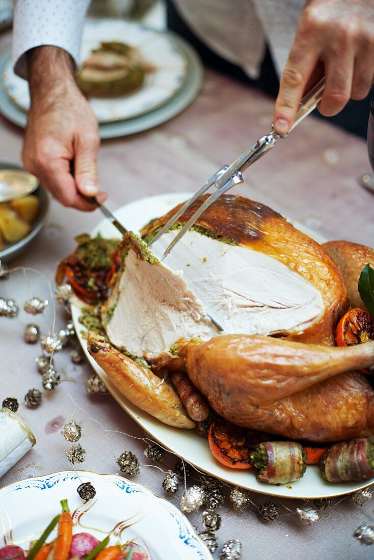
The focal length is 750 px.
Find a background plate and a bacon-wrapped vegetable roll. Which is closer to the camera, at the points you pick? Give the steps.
Background plate: pixel (151, 54), depth ≈ 116.1 cm
Bacon-wrapped vegetable roll: pixel (278, 461), depth ≈ 65.0 cm
Compare the depths: 65.0 < 116.1
Answer: bacon-wrapped vegetable roll
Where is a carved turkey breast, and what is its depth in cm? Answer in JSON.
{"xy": [223, 282], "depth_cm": 71.5}
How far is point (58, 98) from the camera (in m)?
0.883
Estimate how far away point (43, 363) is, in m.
0.780
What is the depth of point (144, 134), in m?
1.096
